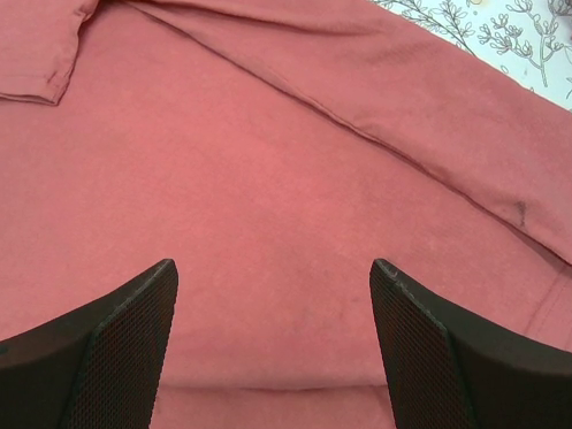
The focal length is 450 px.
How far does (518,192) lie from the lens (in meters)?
0.268

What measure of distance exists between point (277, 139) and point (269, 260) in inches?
3.16

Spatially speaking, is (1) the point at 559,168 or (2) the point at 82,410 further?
(1) the point at 559,168

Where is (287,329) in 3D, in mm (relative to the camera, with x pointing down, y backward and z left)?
(68, -268, -1)

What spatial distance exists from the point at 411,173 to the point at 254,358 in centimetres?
15.0

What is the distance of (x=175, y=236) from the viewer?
0.286 m

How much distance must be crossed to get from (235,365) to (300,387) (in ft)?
0.130

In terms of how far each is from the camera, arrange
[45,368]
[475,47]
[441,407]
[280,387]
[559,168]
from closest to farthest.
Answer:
1. [45,368]
2. [441,407]
3. [280,387]
4. [559,168]
5. [475,47]

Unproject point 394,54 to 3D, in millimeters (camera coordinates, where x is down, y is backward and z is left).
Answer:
(-108, -305, -73)

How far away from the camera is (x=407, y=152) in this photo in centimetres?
28.3

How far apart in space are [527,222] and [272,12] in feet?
0.717

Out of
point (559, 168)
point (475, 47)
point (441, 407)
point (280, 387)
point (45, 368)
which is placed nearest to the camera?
point (45, 368)

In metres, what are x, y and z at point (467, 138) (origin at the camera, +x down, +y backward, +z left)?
(-0.047, -0.284, -0.113)

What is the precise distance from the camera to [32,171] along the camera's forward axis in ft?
0.993

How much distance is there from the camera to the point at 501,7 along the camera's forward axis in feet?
1.043

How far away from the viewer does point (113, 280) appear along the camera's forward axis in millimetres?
281

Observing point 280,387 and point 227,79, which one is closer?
point 280,387

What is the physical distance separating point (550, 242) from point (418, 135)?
9.8cm

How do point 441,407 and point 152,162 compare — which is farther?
point 152,162

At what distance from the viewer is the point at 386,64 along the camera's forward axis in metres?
0.304

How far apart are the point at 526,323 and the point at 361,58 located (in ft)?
0.642

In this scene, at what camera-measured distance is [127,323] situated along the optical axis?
10.1 centimetres

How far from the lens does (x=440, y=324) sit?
0.297 ft
